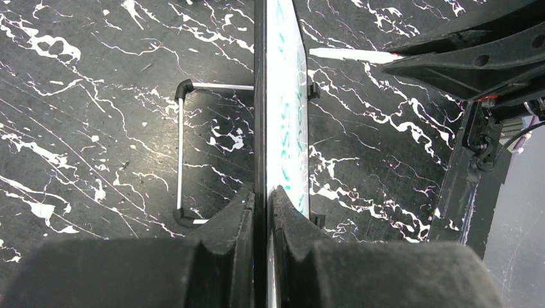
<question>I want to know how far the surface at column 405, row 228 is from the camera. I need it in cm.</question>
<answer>39.6 centimeters</answer>
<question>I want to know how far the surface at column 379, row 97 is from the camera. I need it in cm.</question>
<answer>40.4 centimeters</answer>
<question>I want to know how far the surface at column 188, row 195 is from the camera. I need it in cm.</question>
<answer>30.1 centimeters</answer>
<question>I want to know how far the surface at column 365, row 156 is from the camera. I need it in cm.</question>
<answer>38.5 centimeters</answer>
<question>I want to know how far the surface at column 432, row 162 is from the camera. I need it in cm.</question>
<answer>42.7 centimeters</answer>
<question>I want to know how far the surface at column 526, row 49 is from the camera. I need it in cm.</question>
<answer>16.5 centimeters</answer>
